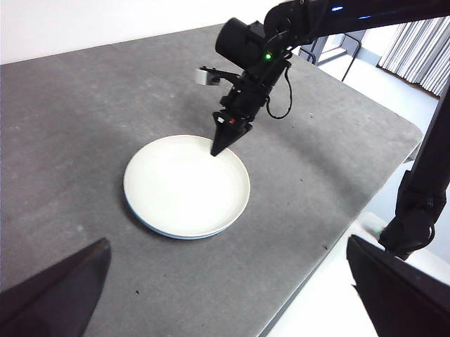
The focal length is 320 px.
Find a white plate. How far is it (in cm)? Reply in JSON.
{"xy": [188, 193], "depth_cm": 55.8}
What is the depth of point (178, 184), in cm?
56.5
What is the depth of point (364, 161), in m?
0.771
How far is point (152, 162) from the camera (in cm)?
57.6
